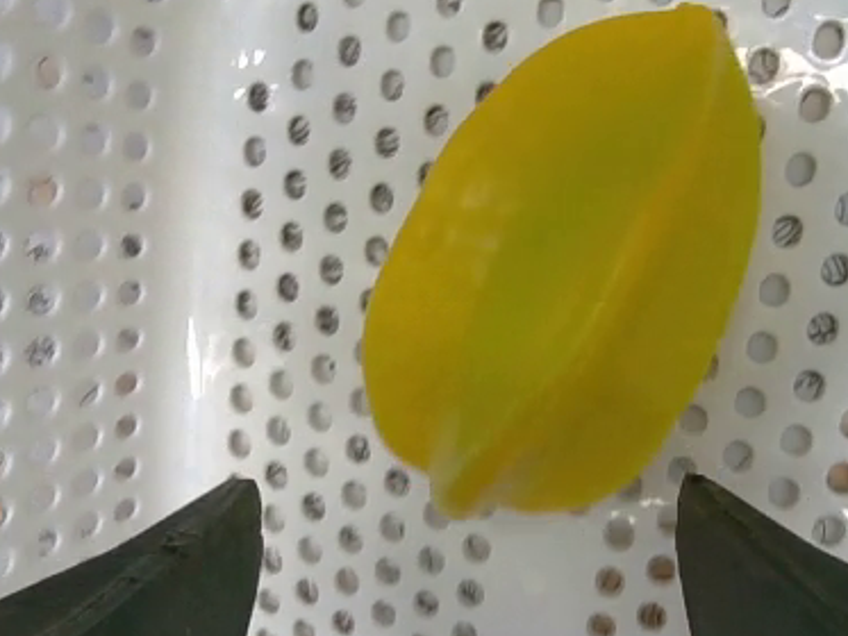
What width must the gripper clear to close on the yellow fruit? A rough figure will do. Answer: 0.06 m
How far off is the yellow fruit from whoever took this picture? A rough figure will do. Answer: 0.14 m
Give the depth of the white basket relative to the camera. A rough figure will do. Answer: 0.19 m
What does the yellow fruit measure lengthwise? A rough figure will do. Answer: 0.09 m
